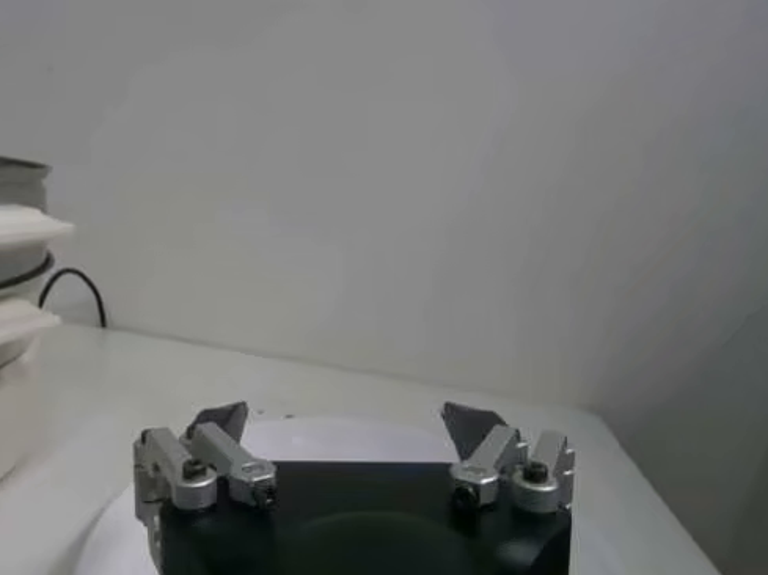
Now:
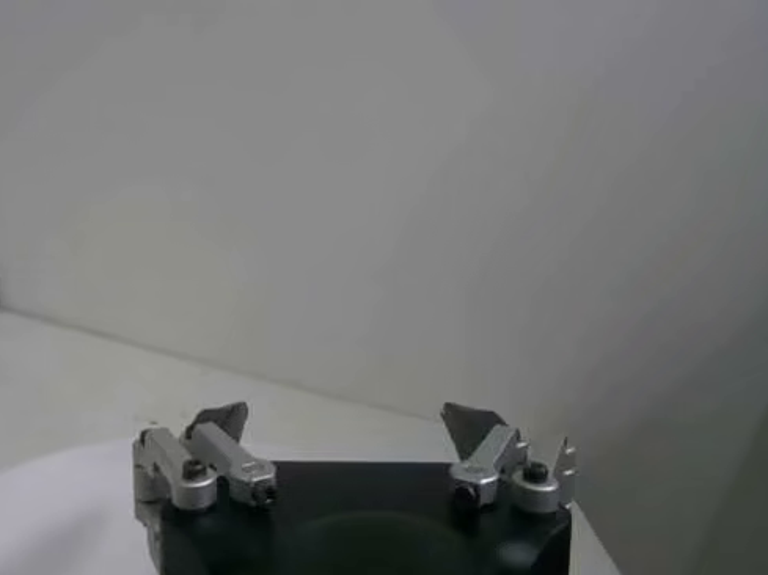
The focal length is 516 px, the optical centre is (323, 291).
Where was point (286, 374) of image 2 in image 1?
[359, 363]
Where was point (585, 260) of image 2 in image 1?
[621, 239]
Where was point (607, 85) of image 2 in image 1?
[628, 81]
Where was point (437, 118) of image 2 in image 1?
[475, 127]
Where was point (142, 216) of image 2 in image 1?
[223, 238]
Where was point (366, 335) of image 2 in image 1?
[428, 323]
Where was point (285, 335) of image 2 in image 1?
[355, 329]
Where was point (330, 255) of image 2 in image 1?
[390, 256]
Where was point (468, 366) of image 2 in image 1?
[522, 343]
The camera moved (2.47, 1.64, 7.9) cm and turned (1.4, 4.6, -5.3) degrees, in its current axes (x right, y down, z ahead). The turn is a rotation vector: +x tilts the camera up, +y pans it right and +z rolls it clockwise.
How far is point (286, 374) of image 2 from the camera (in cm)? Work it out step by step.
Match in image 1: (359, 363)
Lens distortion: small
Corrected for the turn = (359, 363) rotated by (-1.4, -4.6, 5.3) degrees = (310, 377)
Parallax in x = 310 − 286 = 24 px
Pixels from centre = 310 − 323 = -13 px
Depth = (focal length × move right − pixels from centre × move ahead) ÷ parallax = (516 × 2.47 − (-13) × 7.9) ÷ 24 = (1274.52 − (-102.7)) ÷ 24 = 1377.22 ÷ 24 = 57.4 cm
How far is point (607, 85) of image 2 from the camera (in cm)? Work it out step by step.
Match in image 1: (628, 81)
Lens distortion: small
Corrected for the turn = (628, 81) rotated by (-1.4, -4.6, 5.3) degrees = (588, 130)
Parallax in y = 130 − 85 = 45 px
Pixels from centre = 130 − 291 = -161 px
Depth = (focal length × move down − pixels from centre × move ahead) ÷ parallax = (516 × 1.64 − (-161) × 7.9) ÷ 45 = (846.24 − (-1271.9)) ÷ 45 = 2118.14 ÷ 45 = 47.1 cm
